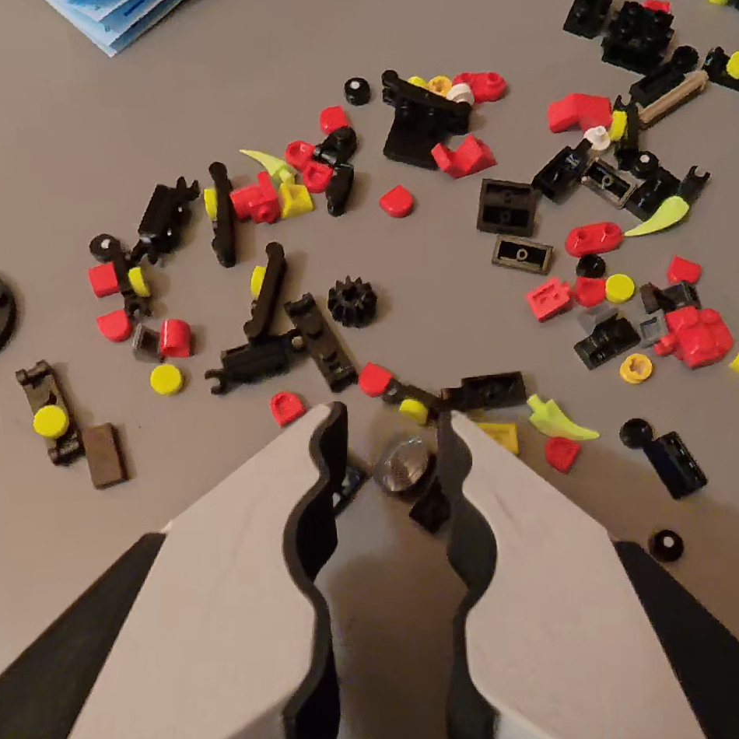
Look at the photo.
1. I'm trying to tell which is farther from the camera, point 171,159 or point 530,485. Answer in JSON.
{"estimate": "point 171,159"}
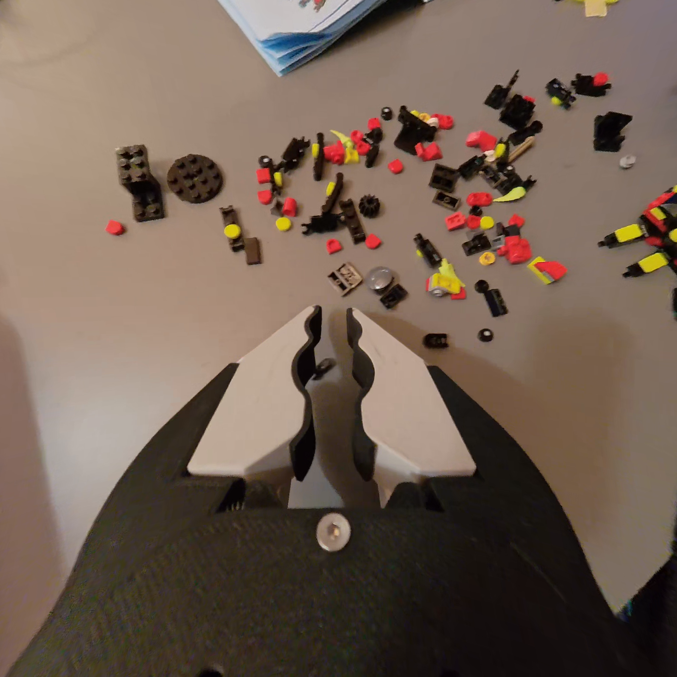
2. I'm trying to tell which is farther from the camera, point 593,496 or point 435,521. Answer in JSON.
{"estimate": "point 593,496"}
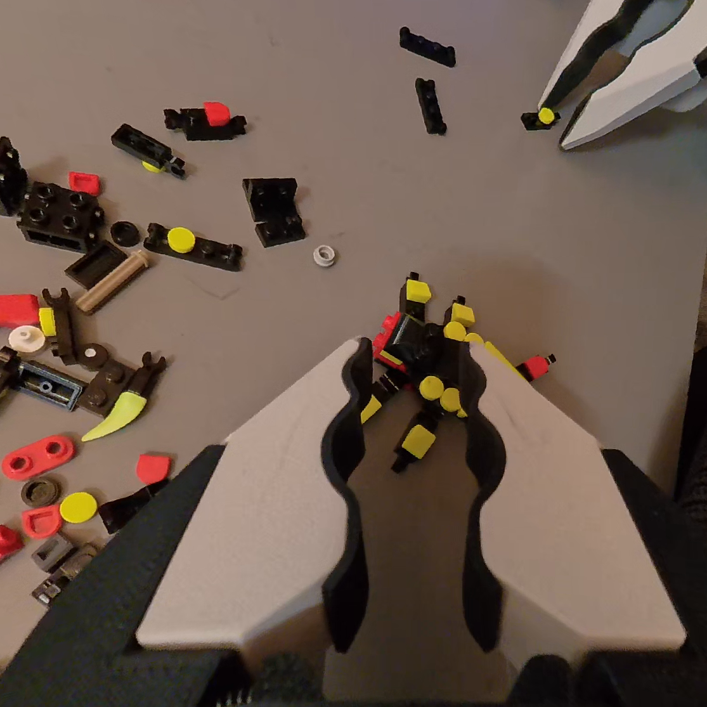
3. I'm trying to tell which is farther from the camera, the yellow stud at 544,116 or the grey round stud at 323,255. Answer in JSON.
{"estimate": "yellow stud"}
